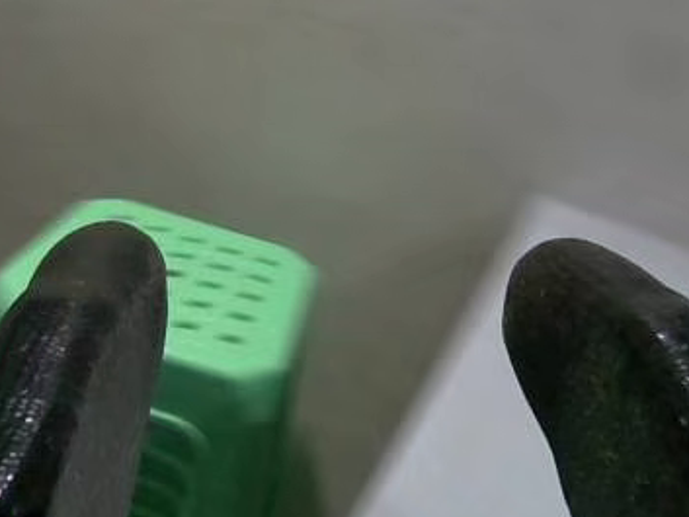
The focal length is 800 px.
* **point [643, 133] depth from viewpoint:** 0.852 m
* **depth reading for point [221, 342]:** 0.664 m
* **spatial distance point [445, 32] to point [233, 112]:** 0.257 m
* **larger camera distance point [445, 32] or point [88, 315]:** Point [445, 32]
* **depth reading for point [233, 112]:** 0.907 m
